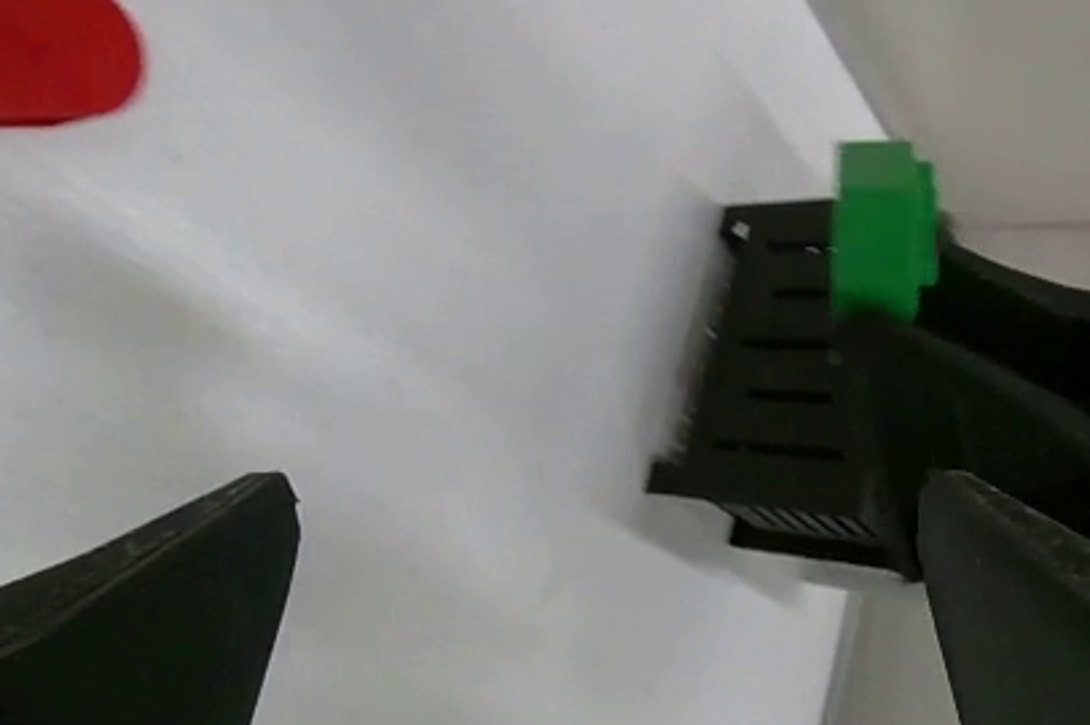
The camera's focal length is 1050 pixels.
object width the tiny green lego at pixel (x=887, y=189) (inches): 1.0
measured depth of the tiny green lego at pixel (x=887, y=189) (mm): 253
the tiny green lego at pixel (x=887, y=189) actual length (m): 0.042
